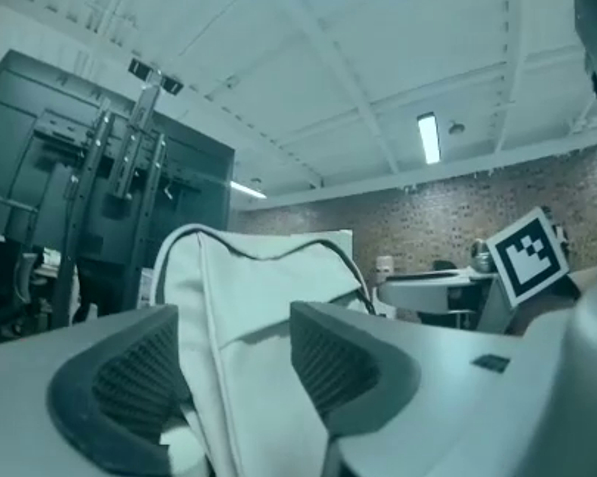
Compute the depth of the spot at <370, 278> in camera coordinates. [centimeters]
389.5 centimeters
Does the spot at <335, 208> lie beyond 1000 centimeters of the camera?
no
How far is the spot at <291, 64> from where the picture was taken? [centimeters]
179.1 centimeters
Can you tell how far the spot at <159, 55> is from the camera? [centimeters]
140.1 centimeters
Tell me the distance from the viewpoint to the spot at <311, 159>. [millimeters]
3828 millimeters
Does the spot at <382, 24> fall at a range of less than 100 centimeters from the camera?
no
